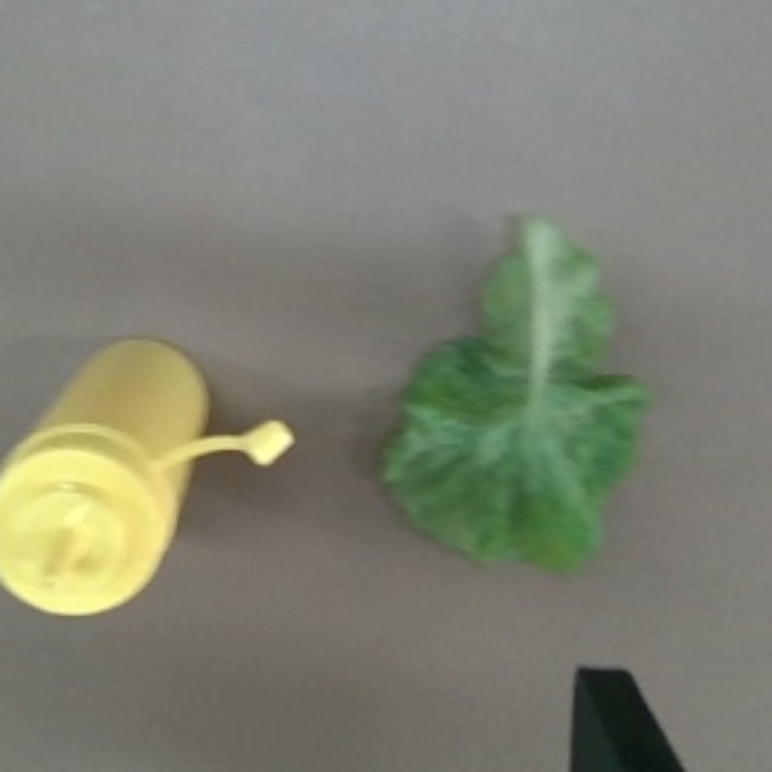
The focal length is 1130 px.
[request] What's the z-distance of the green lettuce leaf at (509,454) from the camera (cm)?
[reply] roughly 53.0 cm
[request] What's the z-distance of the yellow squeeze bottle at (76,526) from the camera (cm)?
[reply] roughly 37.5 cm
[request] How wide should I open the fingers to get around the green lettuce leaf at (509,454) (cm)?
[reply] roughly 11.0 cm
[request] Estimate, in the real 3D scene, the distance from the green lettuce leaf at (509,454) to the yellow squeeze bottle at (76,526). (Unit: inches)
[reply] roughly 9.0 in
